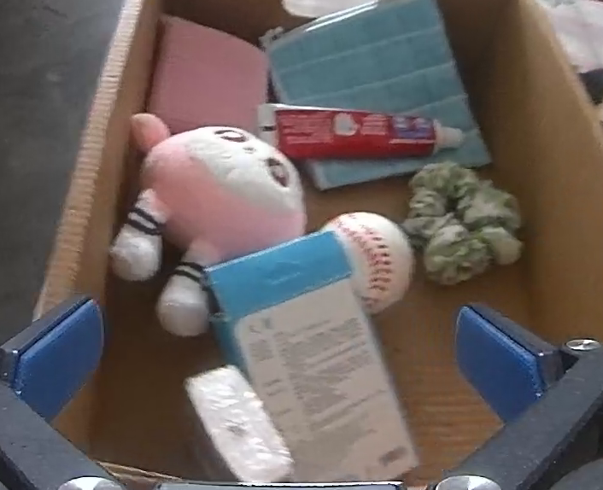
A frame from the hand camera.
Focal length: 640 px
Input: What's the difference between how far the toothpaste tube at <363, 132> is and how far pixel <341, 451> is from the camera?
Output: 0.131 meters
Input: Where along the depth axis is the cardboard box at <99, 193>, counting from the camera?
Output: 0.261 meters
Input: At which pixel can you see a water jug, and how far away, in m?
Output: I can't see the water jug here.
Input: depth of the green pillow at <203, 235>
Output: The camera can't see the green pillow from here.
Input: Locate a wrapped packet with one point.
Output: <240, 419>
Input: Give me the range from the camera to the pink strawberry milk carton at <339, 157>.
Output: I can't answer that: there isn't a pink strawberry milk carton in the photo.
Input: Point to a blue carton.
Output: <312, 347>
